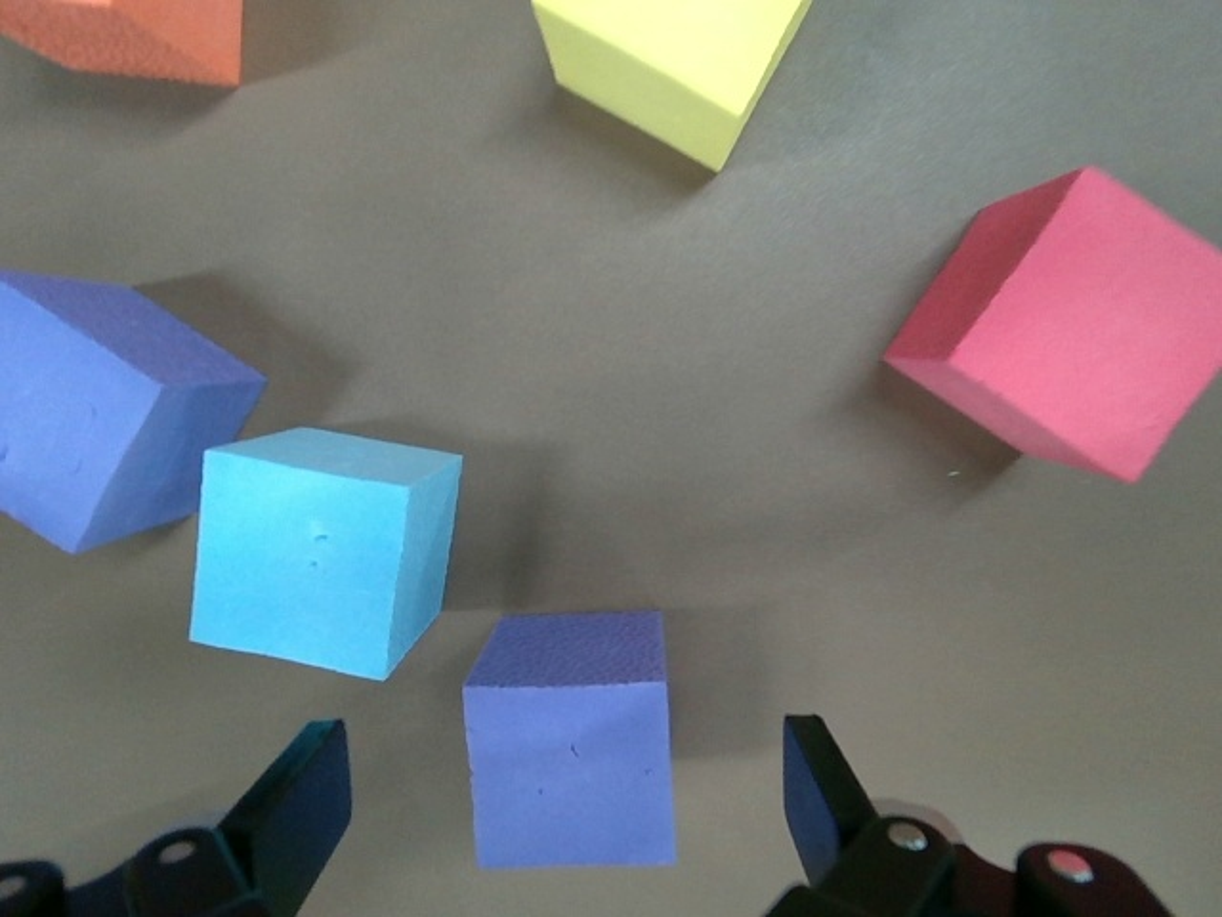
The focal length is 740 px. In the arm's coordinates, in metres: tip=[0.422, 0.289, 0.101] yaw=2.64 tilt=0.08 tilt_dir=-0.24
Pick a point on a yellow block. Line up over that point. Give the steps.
Yellow block: at (680, 67)
Going straight down, the gripper lands at: (605, 586)
Gap right in the image ≈ 0.026 m
Gap up in the image ≈ 0.154 m
Image right, in the arm's axes = (cos(yaw), sin(yaw)) = (cos(2.64), sin(2.64)) = (-0.877, 0.481)
Image up, in the arm's axes = (-sin(yaw), cos(yaw)) = (-0.481, -0.877)
Move = gap right × image right + gap up × image up = 0.026 × (-0.877, 0.481) + 0.154 × (-0.481, -0.877) = (-0.097, -0.123) m
Target = tip + move = (0.422, 0.289) + (-0.097, -0.123) = (0.325, 0.166) m
Length of the move = √((-0.097)² + (-0.123)²) = 0.157 m
Lined up before moving (within 0.02 m)? 0.157 ≥ 0.02, so no
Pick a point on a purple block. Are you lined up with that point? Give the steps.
Purple block: at (566, 707)
Going straight down, the gripper lands at: (605, 586)
Gap right in the image ≈ -0.007 m
Gap up in the image ≈ -0.017 m
Image right, in the arm's axes = (cos(yaw), sin(yaw)) = (cos(2.64), sin(2.64)) = (-0.877, 0.481)
Image up, in the arm's axes = (-sin(yaw), cos(yaw)) = (-0.481, -0.877)
Move = gap right × image right + gap up × image up = -0.007 × (-0.877, 0.481) + (-0.017) × (-0.481, -0.877) = (0.014, 0.012) m
Target = tip + move = (0.422, 0.289) + (0.014, 0.012) = (0.436, 0.301) m
Length of the move = √(0.014² + 0.012²) = 0.018 m
Lined up (within 0.02 m)? 0.018 < 0.02, so yes
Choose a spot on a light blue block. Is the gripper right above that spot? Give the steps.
Light blue block: at (325, 526)
Going straight down, the gripper lands at: (605, 586)
Gap right in the image ≈ -0.072 m
Gap up in the image ≈ 0.036 m
Image right, in the arm's axes = (cos(yaw), sin(yaw)) = (cos(2.64), sin(2.64)) = (-0.877, 0.481)
Image up, in the arm's axes = (-sin(yaw), cos(yaw)) = (-0.481, -0.877)
Move = gap right × image right + gap up × image up = -0.072 × (-0.877, 0.481) + 0.036 × (-0.481, -0.877) = (0.046, -0.066) m
Target = tip + move = (0.422, 0.289) + (0.046, -0.066) = (0.468, 0.223) m
Length of the move = √(0.046² + (-0.066)²) = 0.080 m
Lined up (within 0.02 m)? 0.080 ≥ 0.02, so no
